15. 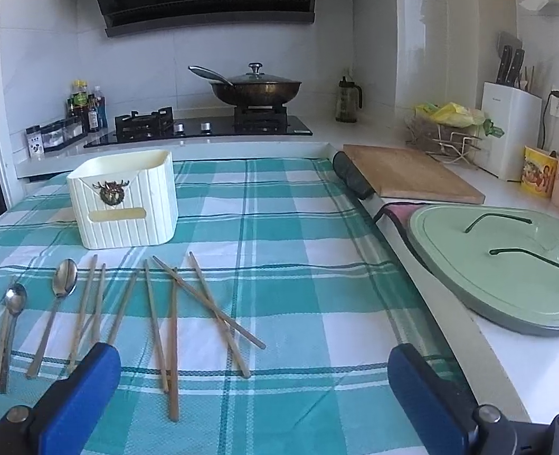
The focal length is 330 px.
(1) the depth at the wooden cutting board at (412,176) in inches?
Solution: 22.5 in.
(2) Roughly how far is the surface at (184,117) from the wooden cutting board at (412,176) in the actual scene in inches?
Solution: 44.4 in.
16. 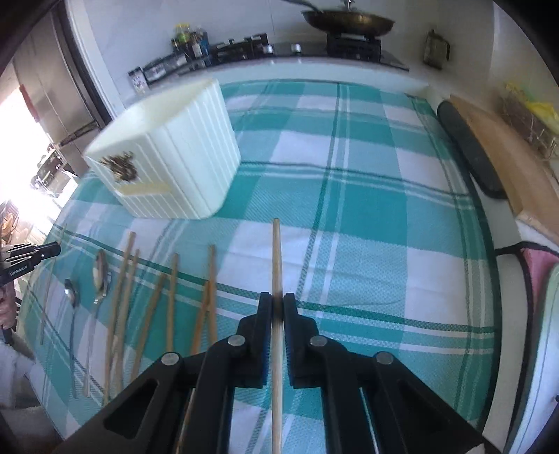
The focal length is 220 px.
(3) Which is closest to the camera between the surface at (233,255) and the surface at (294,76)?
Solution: The surface at (233,255).
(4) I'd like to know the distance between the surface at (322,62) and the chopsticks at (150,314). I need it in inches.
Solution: 24.1 in.
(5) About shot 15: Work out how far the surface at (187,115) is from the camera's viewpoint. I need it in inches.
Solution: 54.1 in.
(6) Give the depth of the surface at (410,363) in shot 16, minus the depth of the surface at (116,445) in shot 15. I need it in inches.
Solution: -2.3 in.
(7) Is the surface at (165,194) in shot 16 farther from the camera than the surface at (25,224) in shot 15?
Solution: No.
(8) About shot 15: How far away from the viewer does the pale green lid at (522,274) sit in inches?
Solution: 11.5 in.
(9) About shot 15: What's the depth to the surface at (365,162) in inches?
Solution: 25.5 in.
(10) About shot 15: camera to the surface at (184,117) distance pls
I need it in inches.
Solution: 54.3 in.
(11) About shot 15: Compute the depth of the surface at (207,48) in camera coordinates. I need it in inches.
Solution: 49.2 in.
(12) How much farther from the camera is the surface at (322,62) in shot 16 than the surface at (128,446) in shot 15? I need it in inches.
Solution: 7.6 in.
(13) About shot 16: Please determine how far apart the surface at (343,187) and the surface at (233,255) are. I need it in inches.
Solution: 5.7 in.
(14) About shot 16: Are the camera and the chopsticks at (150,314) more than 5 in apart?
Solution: Yes.
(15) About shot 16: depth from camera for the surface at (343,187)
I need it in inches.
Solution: 9.3 in.
